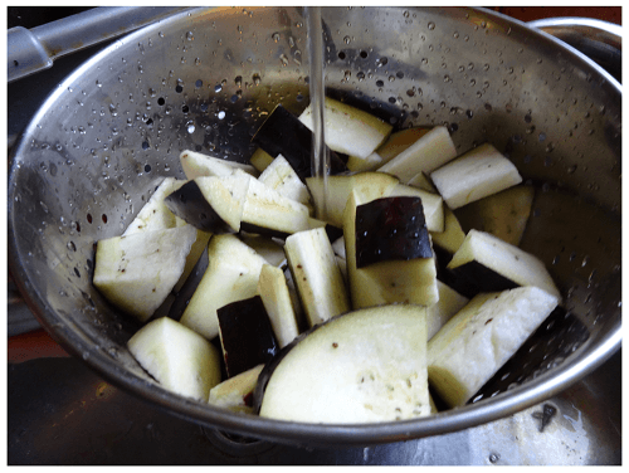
Find the distance between the wet eggplant chunk at (291, 142) and the camera. Tell me briefly. About 32.6 cm from the camera.
In this picture, how far from the camera is the eggplant piece at (351, 370)? Answer in a sentence. The camera is 22.7 cm from the eggplant piece at (351, 370).
Now find how far the eggplant piece at (351, 370) is from the wet eggplant chunk at (291, 142). Answer in a sentence. My estimate is 13.2 cm.
